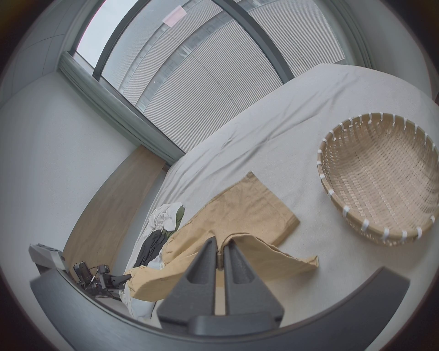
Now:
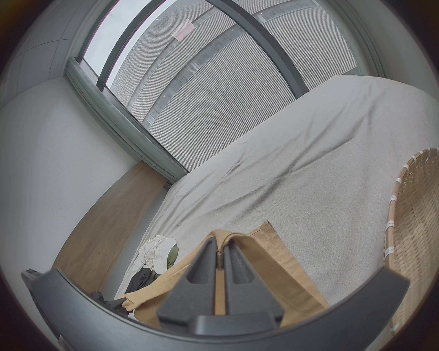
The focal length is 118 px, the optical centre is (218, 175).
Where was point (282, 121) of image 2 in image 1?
[267, 104]
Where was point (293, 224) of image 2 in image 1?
[267, 170]
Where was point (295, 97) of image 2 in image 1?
[283, 82]
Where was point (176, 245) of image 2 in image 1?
[182, 206]
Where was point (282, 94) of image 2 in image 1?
[270, 79]
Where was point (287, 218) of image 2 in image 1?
[264, 168]
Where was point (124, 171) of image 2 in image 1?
[126, 155]
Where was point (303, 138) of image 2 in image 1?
[280, 116]
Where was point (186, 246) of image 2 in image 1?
[190, 205]
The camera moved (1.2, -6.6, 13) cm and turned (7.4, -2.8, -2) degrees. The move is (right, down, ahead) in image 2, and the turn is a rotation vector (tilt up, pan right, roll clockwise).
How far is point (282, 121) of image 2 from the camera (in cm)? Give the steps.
Same point in image 1: (267, 104)
Lens distortion: too large to triangulate
Depth by eye ~ 58.6 cm
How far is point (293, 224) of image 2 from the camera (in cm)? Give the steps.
Same point in image 1: (267, 170)
Lens distortion: too large to triangulate
Depth by eye ~ 21.2 cm
